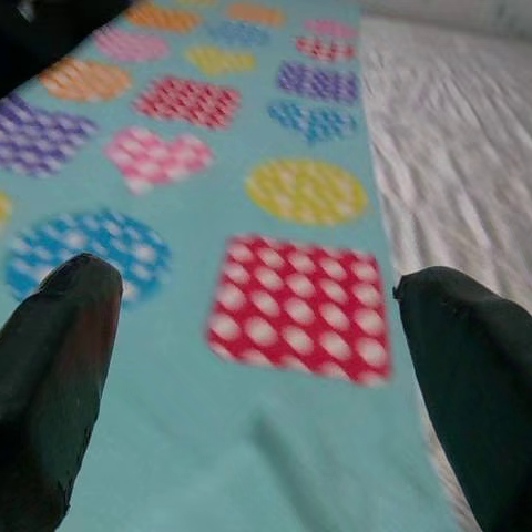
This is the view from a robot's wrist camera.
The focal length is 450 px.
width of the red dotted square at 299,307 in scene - 0.136 m
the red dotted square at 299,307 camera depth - 0.358 m
